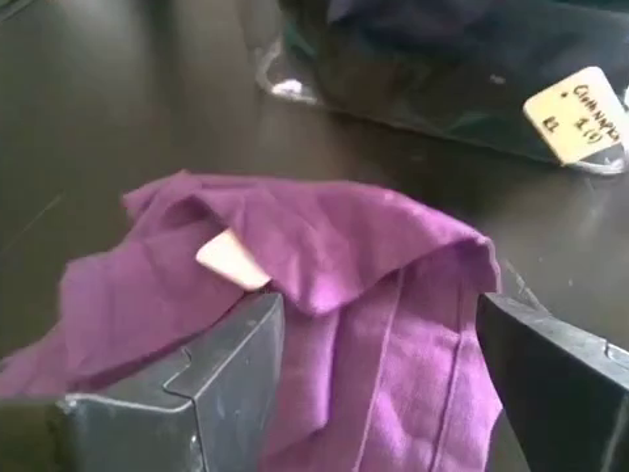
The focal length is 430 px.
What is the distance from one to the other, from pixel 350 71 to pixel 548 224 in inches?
5.13

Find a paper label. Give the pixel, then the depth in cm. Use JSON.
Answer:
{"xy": [581, 110], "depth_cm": 19.1}

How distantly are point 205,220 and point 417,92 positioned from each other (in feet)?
0.44

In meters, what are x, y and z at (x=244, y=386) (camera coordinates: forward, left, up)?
(0.077, 0.012, -0.027)

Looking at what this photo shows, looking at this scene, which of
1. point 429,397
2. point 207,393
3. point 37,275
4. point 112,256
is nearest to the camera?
point 207,393

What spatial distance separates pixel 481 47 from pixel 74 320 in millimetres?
193

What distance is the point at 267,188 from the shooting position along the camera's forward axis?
6.01 inches

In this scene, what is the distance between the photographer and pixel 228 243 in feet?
0.46

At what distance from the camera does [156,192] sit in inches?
6.59

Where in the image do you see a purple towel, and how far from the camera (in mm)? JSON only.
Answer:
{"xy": [313, 302], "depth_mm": 127}

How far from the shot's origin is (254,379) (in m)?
0.08

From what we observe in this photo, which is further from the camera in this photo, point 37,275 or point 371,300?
point 37,275

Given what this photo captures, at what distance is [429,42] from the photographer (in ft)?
0.64

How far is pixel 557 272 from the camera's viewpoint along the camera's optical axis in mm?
183

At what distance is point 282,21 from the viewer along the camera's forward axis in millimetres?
231

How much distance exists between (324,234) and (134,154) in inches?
5.16

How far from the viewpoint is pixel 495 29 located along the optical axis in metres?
0.18

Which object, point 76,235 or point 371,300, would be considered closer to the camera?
point 371,300

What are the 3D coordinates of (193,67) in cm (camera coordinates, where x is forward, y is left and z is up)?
(26.5, 7.4, 10.3)

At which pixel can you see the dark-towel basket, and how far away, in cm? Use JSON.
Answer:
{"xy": [469, 66], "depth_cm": 19.5}
